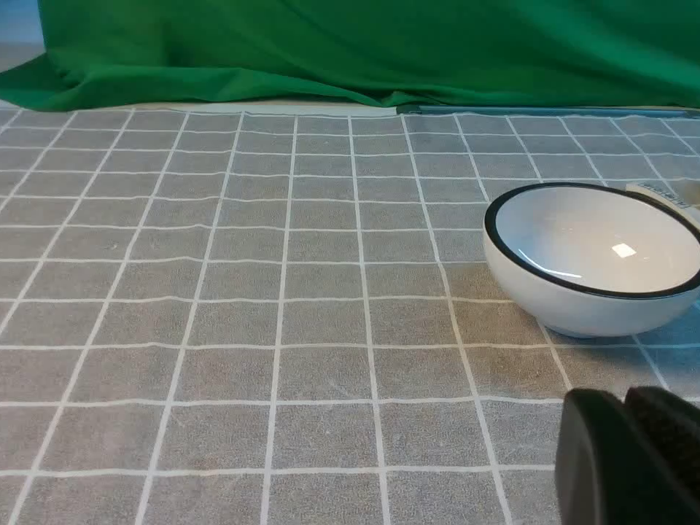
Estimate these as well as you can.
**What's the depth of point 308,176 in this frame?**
49.2 centimeters

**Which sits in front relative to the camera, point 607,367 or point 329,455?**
Point 329,455

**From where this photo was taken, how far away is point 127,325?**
34.5 centimeters

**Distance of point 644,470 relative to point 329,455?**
20.4 centimeters

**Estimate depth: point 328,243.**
41.8 centimeters

